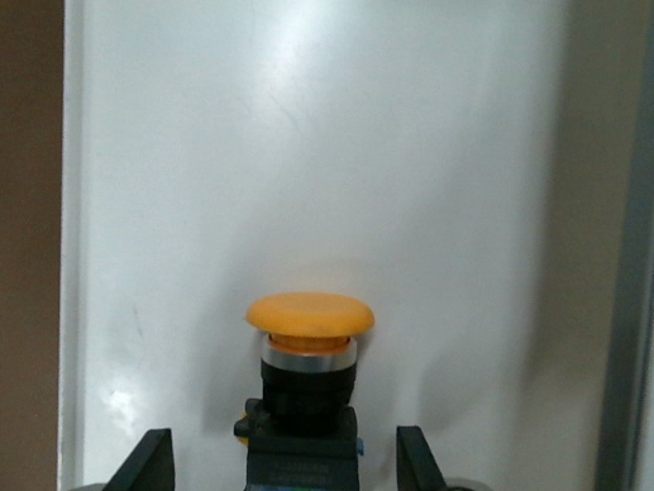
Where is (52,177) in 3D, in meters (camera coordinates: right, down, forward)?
(-0.125, -0.031, 0.220)

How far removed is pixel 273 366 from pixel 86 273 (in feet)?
0.316

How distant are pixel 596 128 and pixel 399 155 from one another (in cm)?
7.8

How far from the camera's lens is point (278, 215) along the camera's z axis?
0.202 meters

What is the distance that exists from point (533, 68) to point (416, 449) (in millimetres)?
152

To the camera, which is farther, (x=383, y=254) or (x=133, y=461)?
(x=383, y=254)

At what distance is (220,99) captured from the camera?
20.2 cm

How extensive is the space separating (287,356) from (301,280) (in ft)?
0.134

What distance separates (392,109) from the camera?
19.9 cm

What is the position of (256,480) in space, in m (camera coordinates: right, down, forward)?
(-0.024, 0.079, 0.161)

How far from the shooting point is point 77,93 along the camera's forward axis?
202 mm

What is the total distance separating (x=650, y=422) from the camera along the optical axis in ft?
0.485

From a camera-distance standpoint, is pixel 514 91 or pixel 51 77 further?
pixel 51 77

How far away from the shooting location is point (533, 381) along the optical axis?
7.94 inches

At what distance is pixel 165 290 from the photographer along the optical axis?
206mm

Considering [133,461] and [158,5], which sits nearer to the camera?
[133,461]

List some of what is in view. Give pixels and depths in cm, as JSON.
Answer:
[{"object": "button", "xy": [308, 341], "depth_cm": 17.2}, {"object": "drawer floor", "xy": [327, 151], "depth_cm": 20.1}]

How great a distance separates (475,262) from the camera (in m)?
0.200
